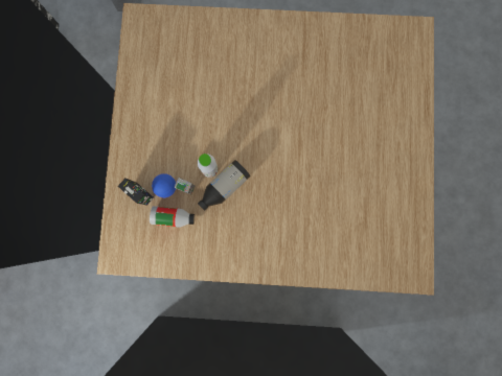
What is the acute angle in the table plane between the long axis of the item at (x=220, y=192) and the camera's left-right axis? Around 44°
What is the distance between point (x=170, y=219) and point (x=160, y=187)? Around 9.1 cm
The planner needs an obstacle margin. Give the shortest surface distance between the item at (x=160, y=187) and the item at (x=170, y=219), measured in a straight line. Around 2.6 cm
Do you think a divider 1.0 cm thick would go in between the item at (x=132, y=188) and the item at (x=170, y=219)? Yes
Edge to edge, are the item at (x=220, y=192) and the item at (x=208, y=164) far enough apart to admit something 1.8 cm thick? No
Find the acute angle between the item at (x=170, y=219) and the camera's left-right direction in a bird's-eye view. Around 6°
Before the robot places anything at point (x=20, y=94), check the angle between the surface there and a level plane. Around 90°
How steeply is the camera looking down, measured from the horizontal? Around 84°
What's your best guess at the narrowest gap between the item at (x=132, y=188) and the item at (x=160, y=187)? Around 1.3 cm
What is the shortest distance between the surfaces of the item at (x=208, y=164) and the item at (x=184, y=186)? Around 4.0 cm
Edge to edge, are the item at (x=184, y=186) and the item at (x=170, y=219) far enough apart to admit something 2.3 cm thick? Yes
